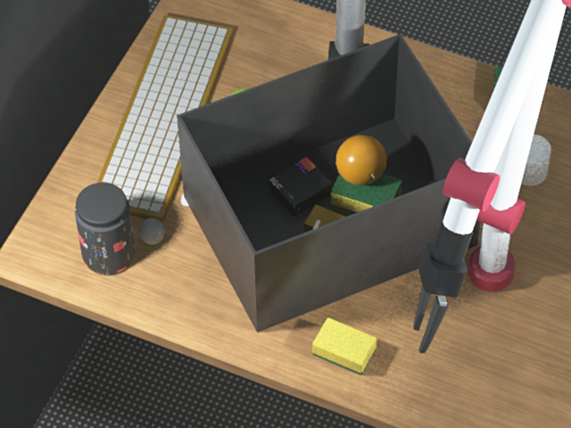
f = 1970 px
> I need to know if the sponge at column 344, row 346 is closer than 2 m to the camera.
A. Yes
B. No
B
> Using depth, how far is the jar at column 104, row 228 from the sponge at column 344, row 346?
A. 0.4 m
B. 1.4 m
C. 1.0 m
D. 0.6 m
A
> Based on this photo, what's the distance between the keyboard at column 155, row 107 and the ball at column 152, row 231?
A. 0.2 m
B. 0.3 m
B
> Quick one: depth of the jar at column 104, row 228?
A. 0.9 m
B. 5.9 m
C. 3.1 m
D. 1.7 m
C
> I need to know which of the ball at column 152, row 231 and point column 217, row 383 is farther from the camera.
A. the ball at column 152, row 231
B. point column 217, row 383
B
> Distance between point column 26, row 378 and point column 166, row 18 please
A. 0.8 m
B. 0.4 m
A
